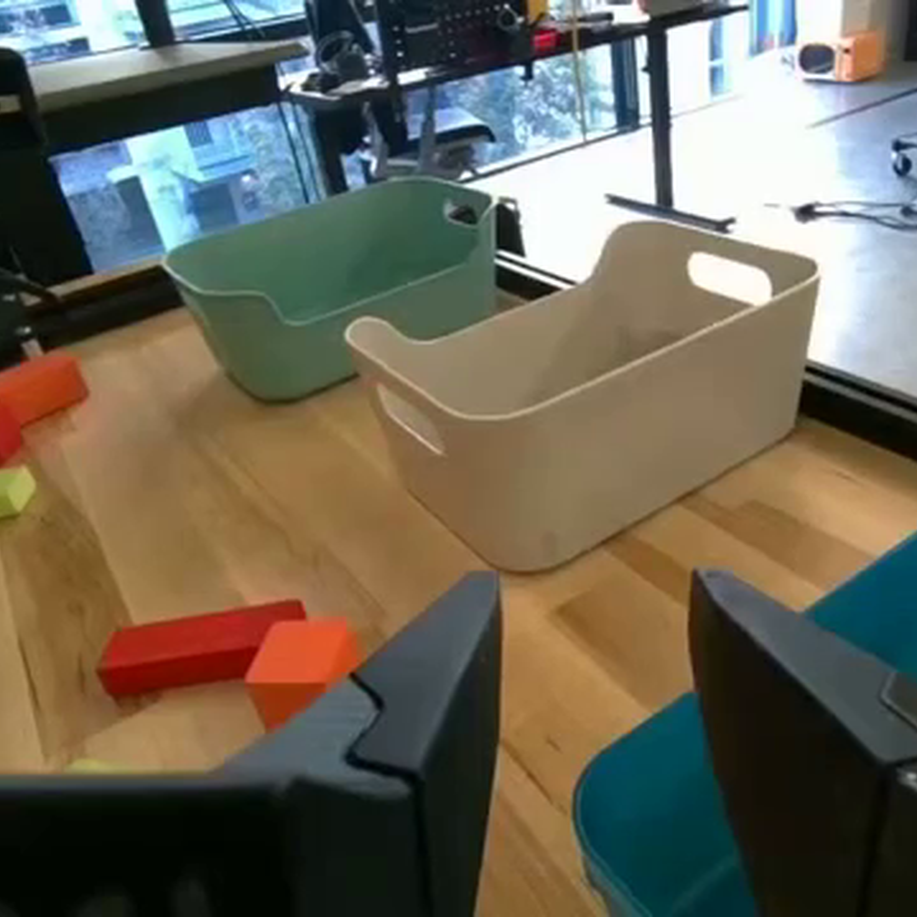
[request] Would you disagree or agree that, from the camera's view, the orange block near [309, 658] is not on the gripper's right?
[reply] Agree.
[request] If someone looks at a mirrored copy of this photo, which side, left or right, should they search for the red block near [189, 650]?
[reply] Right.
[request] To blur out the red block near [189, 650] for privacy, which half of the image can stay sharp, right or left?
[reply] Right.
